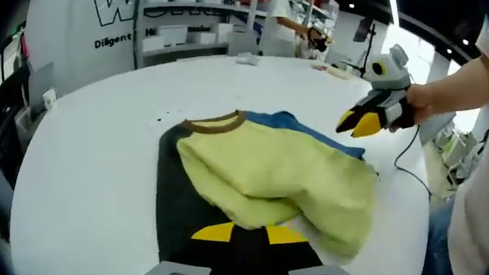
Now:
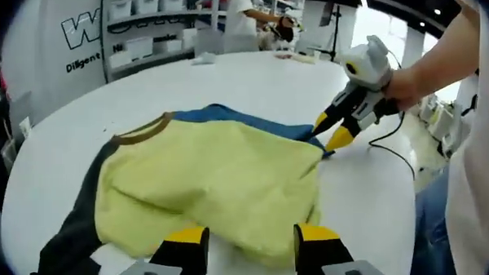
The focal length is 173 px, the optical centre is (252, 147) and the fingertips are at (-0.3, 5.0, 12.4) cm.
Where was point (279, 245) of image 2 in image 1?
[356, 240]
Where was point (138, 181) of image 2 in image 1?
[229, 170]
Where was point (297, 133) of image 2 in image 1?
[354, 153]
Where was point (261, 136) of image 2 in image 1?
[330, 151]
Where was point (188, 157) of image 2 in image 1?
[274, 160]
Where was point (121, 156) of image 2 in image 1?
[198, 143]
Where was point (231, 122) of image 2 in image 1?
[302, 134]
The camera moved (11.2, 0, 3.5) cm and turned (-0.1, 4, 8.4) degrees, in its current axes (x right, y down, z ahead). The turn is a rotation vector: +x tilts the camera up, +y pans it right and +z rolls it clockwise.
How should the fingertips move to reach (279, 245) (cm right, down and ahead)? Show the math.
In image 1: (356, 240)
Lens distortion: too large to triangulate
Estimated depth: about 12.5 cm
Right of the camera: about 2.3 cm
Down from the camera: about 8.1 cm
From the fingertips = (right, down, depth) - fingertips = (2.3, 8.1, 12.5) - (-0.3, 5.0, 12.4) = (2.6, 3.1, 0.1) cm
Between the fingers? no
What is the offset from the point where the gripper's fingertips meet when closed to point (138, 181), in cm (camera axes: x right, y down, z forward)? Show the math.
In image 1: (229, 170)
Lens distortion: too large to triangulate
Estimated depth: about 19.7 cm
Right of the camera: about -15.4 cm
Down from the camera: about 4.7 cm
From the fingertips = (right, down, depth) - fingertips = (-15.4, 4.7, 19.7) - (-0.3, 5.0, 12.4) = (-15.1, -0.3, 7.3) cm
Between the fingers? no
